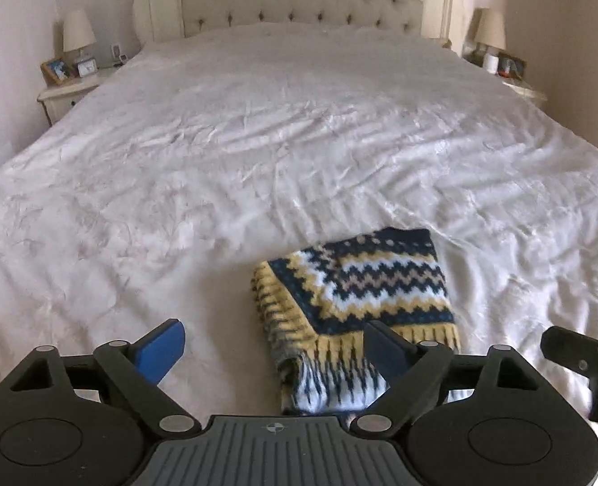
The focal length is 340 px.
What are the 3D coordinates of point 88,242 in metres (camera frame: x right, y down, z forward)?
(-0.309, -0.002, 0.424)

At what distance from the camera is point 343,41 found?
127.6cm

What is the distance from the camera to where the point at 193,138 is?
660 millimetres

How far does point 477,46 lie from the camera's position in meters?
1.578

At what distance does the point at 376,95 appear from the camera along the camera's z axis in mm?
905

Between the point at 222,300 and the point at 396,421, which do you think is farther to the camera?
the point at 222,300

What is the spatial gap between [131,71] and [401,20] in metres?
1.380

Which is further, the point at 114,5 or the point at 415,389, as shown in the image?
the point at 114,5

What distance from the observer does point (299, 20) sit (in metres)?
1.454

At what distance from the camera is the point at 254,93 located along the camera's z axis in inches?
34.31

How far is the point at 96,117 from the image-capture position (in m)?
0.762

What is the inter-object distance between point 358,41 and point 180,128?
1031 millimetres

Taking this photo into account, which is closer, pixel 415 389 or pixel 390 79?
pixel 415 389

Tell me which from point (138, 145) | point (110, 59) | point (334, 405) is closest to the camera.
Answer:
point (334, 405)

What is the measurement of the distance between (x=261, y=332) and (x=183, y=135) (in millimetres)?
508

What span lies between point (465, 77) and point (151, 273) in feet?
4.364

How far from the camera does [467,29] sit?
1490 mm

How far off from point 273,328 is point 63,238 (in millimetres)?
371

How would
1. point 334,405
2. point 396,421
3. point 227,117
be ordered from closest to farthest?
point 396,421
point 334,405
point 227,117

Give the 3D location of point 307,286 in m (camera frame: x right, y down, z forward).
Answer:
(0.009, 0.045, 0.350)

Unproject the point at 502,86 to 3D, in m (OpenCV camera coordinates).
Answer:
(0.847, -0.638, 1.077)

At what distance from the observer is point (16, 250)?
0.397 metres

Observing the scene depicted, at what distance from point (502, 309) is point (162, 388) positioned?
0.416m
